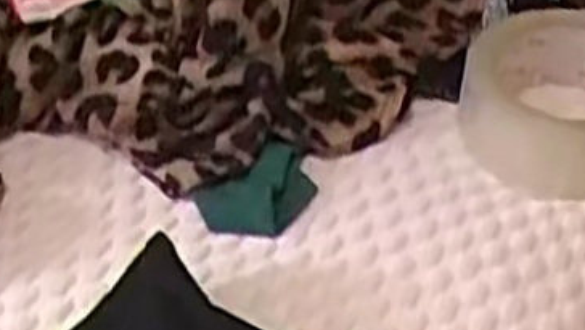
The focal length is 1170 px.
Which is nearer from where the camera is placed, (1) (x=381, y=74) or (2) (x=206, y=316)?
(2) (x=206, y=316)

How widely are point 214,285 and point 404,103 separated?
0.482 ft

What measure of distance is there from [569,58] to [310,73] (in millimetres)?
144

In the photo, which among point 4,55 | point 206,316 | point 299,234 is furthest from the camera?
point 4,55

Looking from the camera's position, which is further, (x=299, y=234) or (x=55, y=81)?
(x=55, y=81)

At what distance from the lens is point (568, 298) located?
1.730 feet

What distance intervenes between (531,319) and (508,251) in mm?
39

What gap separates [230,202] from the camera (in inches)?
22.68

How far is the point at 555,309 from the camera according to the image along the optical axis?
52.2 cm

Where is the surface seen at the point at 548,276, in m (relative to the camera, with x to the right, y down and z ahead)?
(0.118, 0.051, 0.534)

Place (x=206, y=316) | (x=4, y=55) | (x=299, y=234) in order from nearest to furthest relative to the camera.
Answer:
(x=206, y=316), (x=299, y=234), (x=4, y=55)

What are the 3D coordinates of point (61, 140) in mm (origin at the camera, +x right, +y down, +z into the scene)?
(-122, -13, 637)

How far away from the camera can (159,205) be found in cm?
58.9

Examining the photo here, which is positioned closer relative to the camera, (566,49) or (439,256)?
(439,256)

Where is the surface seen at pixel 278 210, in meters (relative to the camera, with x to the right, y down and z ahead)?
(-0.006, 0.022, 0.571)

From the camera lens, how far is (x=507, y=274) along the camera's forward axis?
0.536 meters

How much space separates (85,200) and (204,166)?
63 mm

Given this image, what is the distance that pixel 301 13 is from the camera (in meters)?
0.608

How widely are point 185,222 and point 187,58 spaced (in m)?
0.087

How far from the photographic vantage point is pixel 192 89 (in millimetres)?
592

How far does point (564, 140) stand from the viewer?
57.0 centimetres

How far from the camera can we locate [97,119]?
23.78 inches

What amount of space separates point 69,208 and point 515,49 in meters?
0.252
